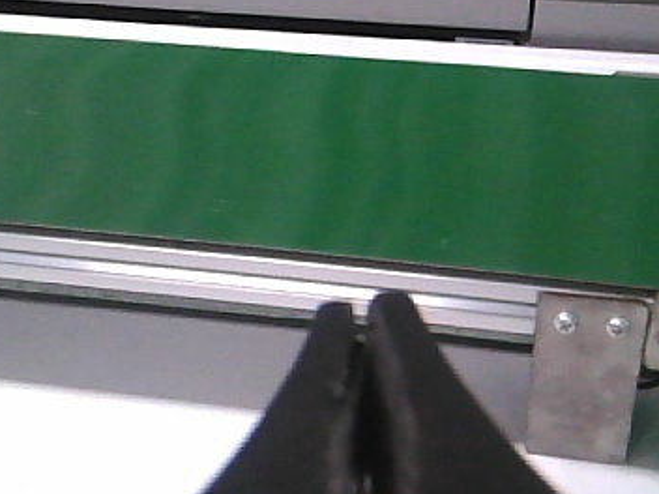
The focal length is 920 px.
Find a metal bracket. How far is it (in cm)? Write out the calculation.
Location: (590, 373)
Edge pixels: (530, 371), (636, 384)
Size in the image = √((636 − 530)² + (384 − 371)²) = 107 px
Actual size ≈ 3.3 cm
Depth = focal length × actual size ÷ size in the image = 920 × 3.3 ÷ 107 = 28.4 cm
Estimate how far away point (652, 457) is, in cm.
31.7
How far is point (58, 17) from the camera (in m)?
0.650
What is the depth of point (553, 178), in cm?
34.0
